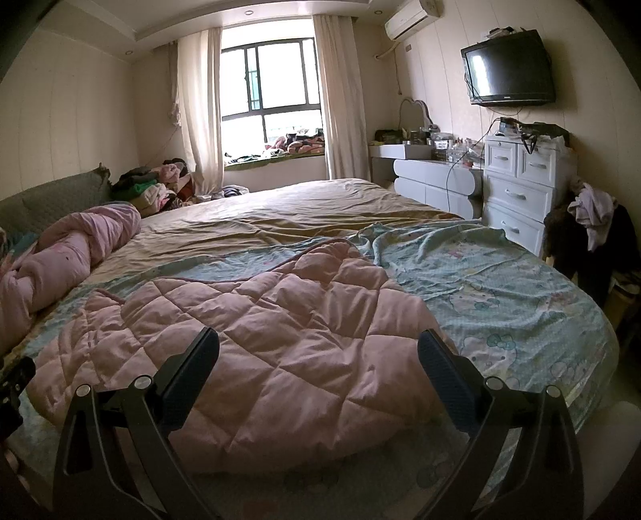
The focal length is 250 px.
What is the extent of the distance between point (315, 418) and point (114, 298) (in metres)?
0.406

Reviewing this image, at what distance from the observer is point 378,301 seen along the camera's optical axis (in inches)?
9.27

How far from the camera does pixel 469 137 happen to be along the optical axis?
5.096 feet

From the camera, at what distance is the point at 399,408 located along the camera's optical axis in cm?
14.0

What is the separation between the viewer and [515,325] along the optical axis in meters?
0.276

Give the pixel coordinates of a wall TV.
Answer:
[509, 68]

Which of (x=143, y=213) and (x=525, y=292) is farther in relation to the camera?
(x=143, y=213)

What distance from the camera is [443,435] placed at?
0.153 m

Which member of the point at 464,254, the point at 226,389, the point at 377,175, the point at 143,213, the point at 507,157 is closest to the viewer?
the point at 226,389

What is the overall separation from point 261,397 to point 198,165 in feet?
9.096

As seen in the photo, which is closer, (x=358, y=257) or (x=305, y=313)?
(x=305, y=313)

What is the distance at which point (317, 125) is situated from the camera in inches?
122.81

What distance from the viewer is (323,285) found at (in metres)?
0.283

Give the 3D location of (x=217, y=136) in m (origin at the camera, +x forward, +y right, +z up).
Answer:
(2.283, -1.105, 1.399)

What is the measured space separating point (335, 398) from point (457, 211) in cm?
166.7

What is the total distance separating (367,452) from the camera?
15.4 centimetres

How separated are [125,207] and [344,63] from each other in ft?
8.939

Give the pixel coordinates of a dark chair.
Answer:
(615, 241)

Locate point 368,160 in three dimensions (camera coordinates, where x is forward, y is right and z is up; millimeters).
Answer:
(2779, 623, 1260)
